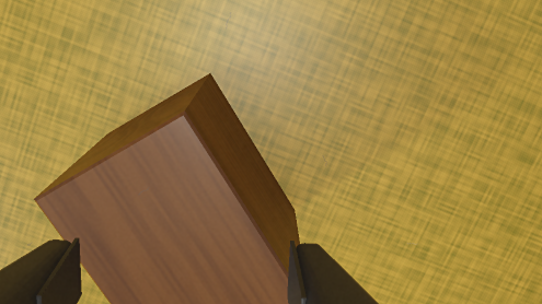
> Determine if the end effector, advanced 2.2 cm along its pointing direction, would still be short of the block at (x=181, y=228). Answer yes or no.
Yes.
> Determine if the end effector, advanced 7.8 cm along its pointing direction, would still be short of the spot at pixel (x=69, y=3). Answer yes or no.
Yes.
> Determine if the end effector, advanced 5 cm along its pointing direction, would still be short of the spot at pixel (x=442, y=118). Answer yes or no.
Yes.
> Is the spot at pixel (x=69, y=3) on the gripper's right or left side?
left
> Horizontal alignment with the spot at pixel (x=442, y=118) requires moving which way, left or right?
right
